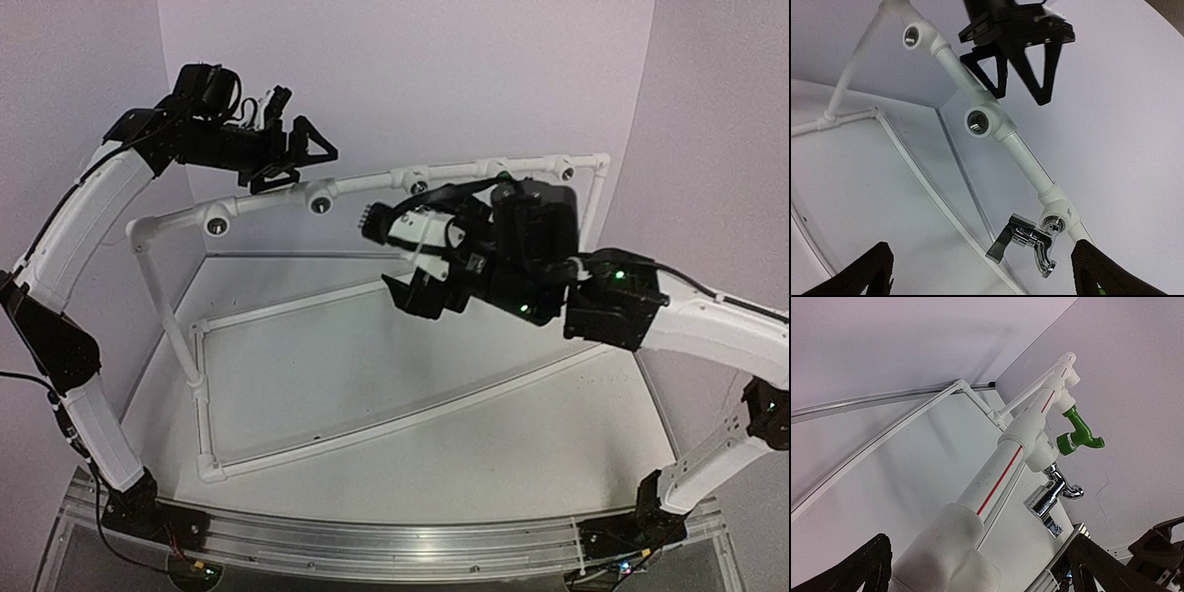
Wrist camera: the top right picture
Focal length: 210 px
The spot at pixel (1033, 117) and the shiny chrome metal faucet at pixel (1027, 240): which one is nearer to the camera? the shiny chrome metal faucet at pixel (1027, 240)
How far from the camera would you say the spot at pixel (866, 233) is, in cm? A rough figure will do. Estimated at 40 centimeters.
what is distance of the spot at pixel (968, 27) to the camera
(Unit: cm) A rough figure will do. 21 centimeters from the camera.
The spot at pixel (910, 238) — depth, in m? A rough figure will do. It's roughly 0.48 meters from the lens.
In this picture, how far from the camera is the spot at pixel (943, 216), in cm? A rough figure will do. About 60 centimeters from the camera.
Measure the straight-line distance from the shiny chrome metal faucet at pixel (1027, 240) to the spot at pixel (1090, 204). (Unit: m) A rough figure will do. Around 0.45 meters.
